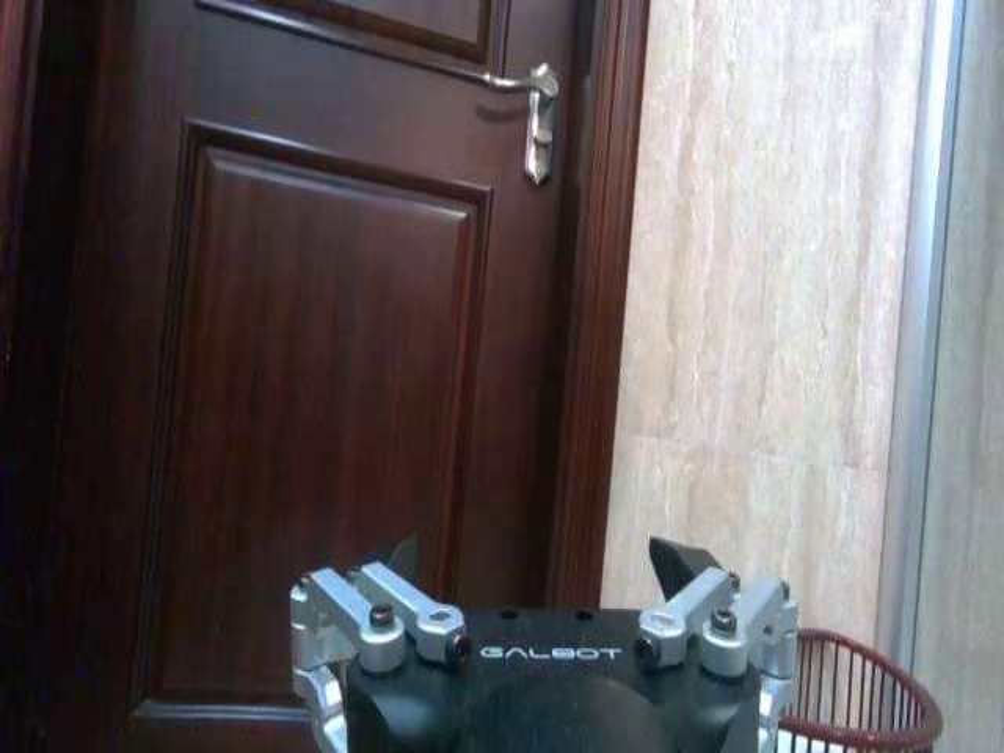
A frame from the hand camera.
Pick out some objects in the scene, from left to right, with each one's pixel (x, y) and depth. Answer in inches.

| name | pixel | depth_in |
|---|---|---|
| dark brown wooden door | [316, 320] | 29.8 |
| red wire basket | [852, 698] | 30.5 |

